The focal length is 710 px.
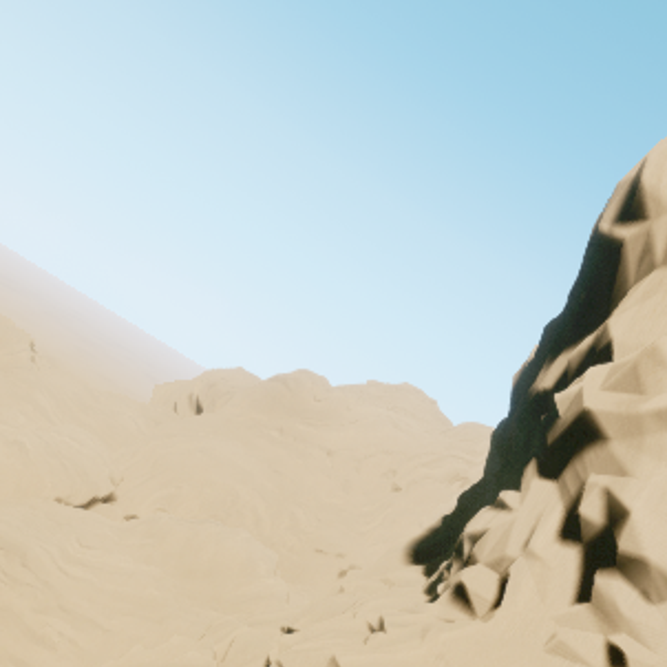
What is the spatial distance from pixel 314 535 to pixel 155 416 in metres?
20.4

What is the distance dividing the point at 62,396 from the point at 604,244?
145 feet

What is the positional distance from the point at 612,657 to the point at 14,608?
27224 mm

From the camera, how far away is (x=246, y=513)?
140 feet

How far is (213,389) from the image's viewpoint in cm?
5925

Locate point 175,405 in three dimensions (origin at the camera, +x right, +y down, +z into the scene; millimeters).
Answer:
(-14375, 6856, 63747)

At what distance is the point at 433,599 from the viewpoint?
14.9 m

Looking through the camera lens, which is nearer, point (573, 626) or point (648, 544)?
point (648, 544)

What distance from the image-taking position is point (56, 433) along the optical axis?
42.6 m

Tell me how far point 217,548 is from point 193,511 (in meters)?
7.56

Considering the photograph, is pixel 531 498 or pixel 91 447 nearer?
pixel 531 498

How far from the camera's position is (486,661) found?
11797 mm

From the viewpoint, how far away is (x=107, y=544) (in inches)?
1387

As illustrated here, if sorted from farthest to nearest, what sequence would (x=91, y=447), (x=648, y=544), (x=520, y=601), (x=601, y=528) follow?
(x=91, y=447) > (x=520, y=601) > (x=601, y=528) > (x=648, y=544)

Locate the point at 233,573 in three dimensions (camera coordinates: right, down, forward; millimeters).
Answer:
(-5185, 12395, 34554)

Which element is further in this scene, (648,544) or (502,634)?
(502,634)

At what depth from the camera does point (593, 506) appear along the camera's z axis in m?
11.8

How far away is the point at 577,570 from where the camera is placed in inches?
476

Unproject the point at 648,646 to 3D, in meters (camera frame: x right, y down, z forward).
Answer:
(5.29, 5.25, 11.20)

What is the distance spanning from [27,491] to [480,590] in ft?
106

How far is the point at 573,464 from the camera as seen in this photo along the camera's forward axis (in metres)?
12.6

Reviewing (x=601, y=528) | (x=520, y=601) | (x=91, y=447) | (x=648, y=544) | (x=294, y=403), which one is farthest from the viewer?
(x=294, y=403)

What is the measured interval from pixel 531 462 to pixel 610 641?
3.58 meters
